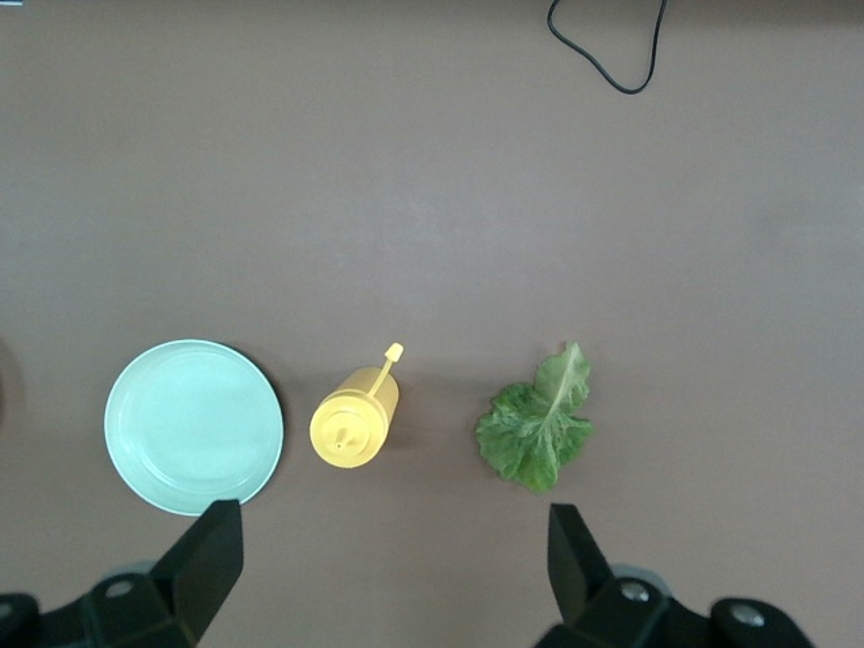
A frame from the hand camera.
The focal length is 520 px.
Relative to my fingertips, how far to the side is the lettuce leaf at [529, 435], in cm? 12.0 centimetres to the right
What's the camera depth reading for the lettuce leaf at [529, 435], in cm? 58.0 centimetres
